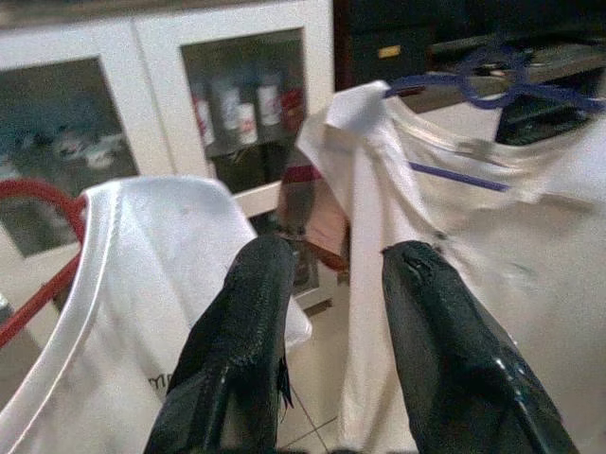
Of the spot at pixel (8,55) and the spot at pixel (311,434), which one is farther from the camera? Looks like the spot at pixel (311,434).
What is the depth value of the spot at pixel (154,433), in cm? It's roughly 5.9 centimeters from the lens.
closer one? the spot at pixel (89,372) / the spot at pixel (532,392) The spot at pixel (532,392), it seems.
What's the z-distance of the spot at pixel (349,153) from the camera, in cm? Somewhere near 38.9 centimeters.
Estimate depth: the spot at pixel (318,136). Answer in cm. It's about 40.9 centimeters away.
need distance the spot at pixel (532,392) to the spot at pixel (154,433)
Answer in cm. My estimate is 6.0 centimeters.
